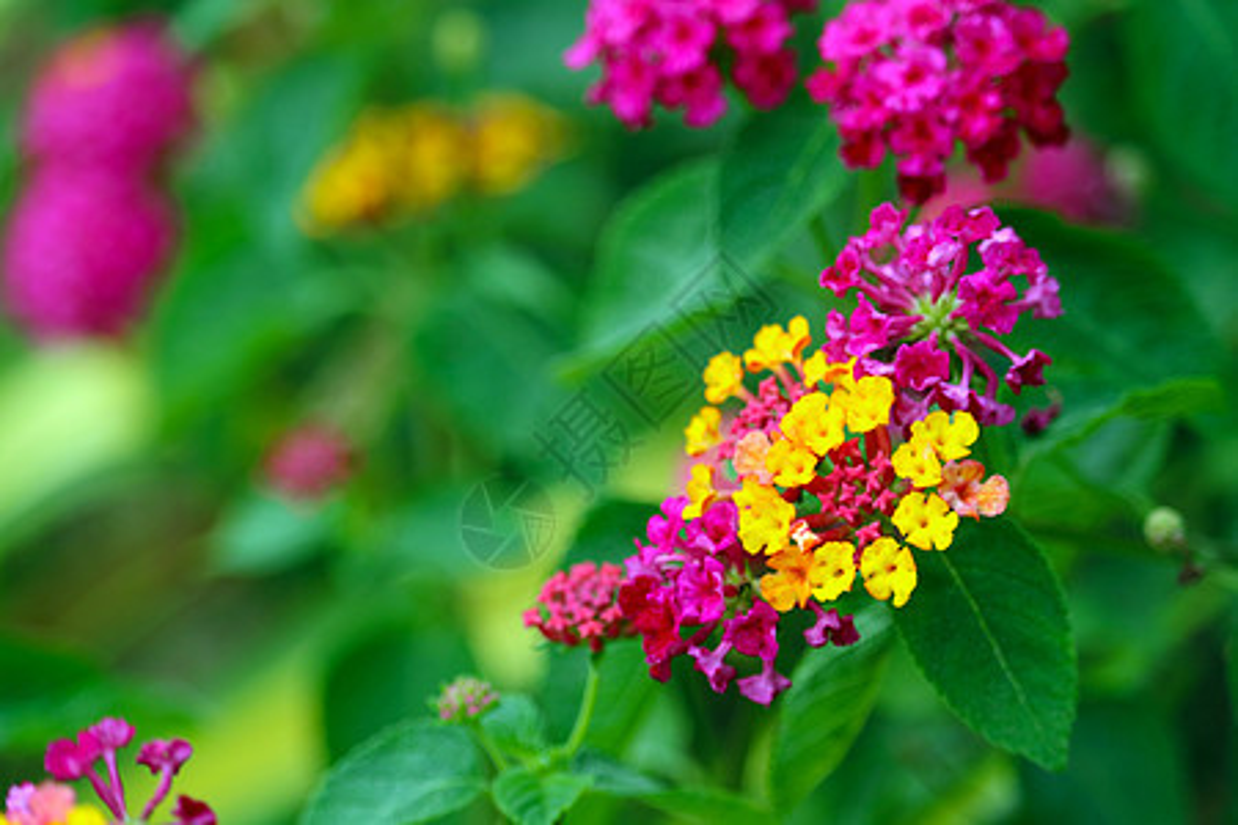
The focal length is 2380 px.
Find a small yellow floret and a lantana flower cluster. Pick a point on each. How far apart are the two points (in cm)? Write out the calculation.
Small yellow floret: at (763, 518), depth: about 22.4 cm
Lantana flower cluster: at (796, 510), depth: about 22.9 cm
Gap in the image plane: about 0.4 cm
Depth gap = 22.9 - 22.4 = 0.5 cm
Distance = sqrt(gap in the image plane^2 + depth gap^2) = sqrt(0.4^2 + 0.5^2) = 0.6 cm
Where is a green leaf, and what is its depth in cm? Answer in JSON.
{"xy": [997, 639], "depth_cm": 23.4}
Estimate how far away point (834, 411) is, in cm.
22.5
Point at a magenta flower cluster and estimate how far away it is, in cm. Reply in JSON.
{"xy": [942, 309], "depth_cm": 23.1}
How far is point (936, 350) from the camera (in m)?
0.230
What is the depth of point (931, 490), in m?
0.226
